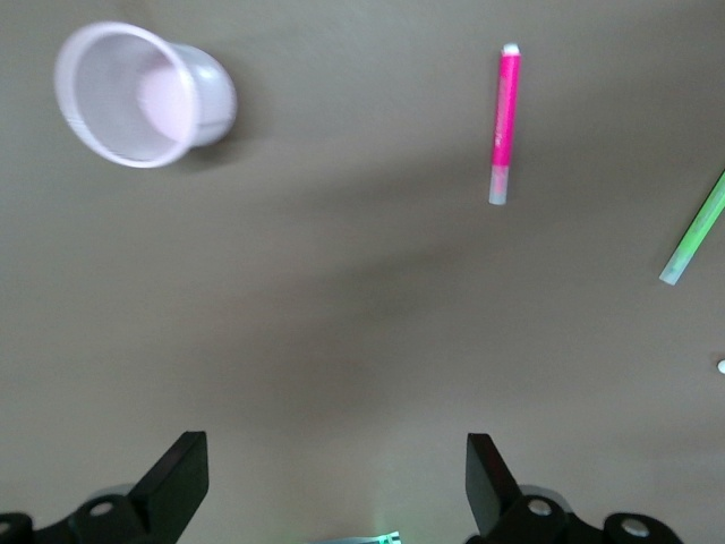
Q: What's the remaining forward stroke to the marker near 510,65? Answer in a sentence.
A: The axial distance from the jaws to the marker near 510,65 is 21.1 centimeters.
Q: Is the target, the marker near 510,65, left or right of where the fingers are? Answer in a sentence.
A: Relative to my fingers, the marker near 510,65 is on my right.
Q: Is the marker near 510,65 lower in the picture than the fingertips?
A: No.
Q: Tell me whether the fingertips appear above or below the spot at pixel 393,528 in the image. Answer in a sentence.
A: The fingertips appear above the spot at pixel 393,528 in the image.
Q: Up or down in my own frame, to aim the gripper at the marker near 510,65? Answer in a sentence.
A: For pointing at the marker near 510,65, the required vertical shift in the gripper frame is up.
